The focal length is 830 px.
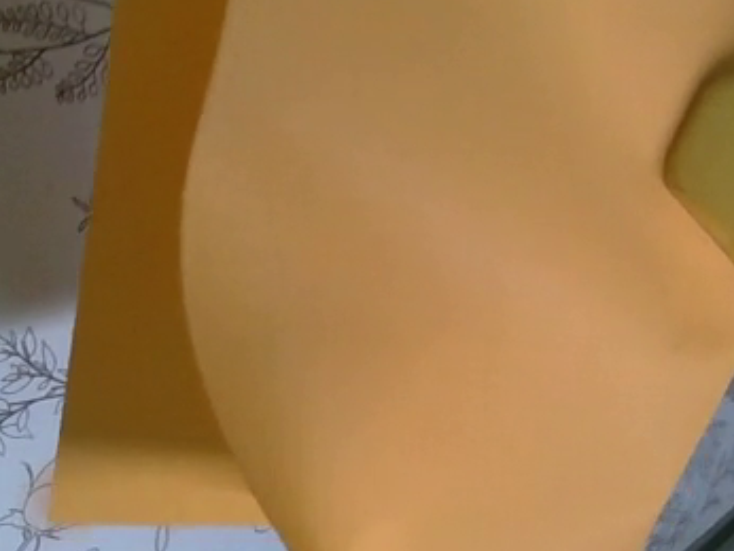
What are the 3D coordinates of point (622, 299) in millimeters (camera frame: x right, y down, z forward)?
(34, 3, 111)

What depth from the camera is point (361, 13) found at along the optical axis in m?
0.083

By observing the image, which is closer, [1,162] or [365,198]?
[365,198]

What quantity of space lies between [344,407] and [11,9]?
3.80 inches

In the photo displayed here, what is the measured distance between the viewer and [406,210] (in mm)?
91

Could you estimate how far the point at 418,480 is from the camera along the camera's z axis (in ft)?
0.339

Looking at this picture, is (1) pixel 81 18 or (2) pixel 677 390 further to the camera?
(1) pixel 81 18

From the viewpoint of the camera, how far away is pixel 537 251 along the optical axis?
4.00 inches

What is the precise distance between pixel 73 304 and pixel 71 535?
0.156 feet

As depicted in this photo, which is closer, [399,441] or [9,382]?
[399,441]

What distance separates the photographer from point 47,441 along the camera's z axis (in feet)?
0.511

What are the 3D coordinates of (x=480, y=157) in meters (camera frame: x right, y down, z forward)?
(0.012, -0.013, 0.094)

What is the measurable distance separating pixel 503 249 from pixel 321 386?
0.089 ft

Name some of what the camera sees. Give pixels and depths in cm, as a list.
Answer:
- sheet (461,221): 9.5 cm

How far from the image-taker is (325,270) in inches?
3.47

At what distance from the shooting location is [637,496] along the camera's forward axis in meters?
0.128

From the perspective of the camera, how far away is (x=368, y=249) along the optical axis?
0.296ft
